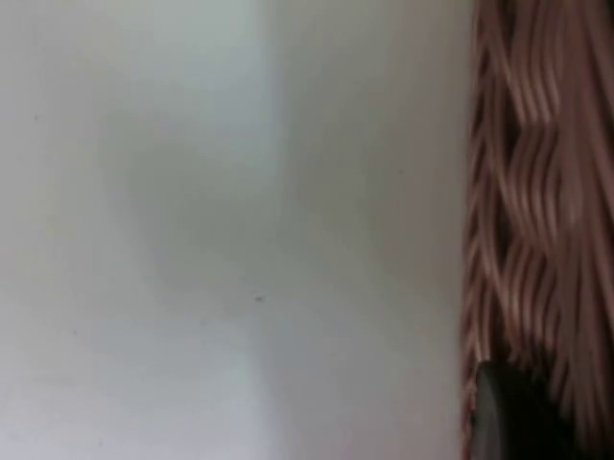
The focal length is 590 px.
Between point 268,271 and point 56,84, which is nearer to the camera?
point 56,84

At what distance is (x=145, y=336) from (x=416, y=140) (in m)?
0.08

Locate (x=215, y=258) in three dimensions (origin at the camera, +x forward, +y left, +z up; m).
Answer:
(0.140, 0.023, -0.004)

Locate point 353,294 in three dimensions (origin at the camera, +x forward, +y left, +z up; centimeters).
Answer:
(15.4, -1.1, -1.4)

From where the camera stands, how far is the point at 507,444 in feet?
0.30

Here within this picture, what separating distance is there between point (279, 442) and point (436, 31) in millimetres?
112

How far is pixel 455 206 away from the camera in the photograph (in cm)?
15.9

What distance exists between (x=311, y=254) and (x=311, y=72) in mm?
44

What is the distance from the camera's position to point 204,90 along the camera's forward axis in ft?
0.43

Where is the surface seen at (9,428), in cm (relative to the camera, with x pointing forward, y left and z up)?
(13.2, 6.7, -4.2)

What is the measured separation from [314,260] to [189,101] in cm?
4.9

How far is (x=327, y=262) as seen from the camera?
150 millimetres

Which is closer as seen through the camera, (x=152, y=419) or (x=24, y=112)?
(x=24, y=112)

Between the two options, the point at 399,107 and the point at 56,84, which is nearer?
the point at 56,84

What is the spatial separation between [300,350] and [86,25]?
0.294ft

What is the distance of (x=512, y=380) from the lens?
0.361 ft

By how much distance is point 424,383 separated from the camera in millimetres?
165

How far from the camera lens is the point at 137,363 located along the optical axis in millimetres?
139

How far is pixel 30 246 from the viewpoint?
0.13 metres

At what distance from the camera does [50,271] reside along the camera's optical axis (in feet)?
0.42
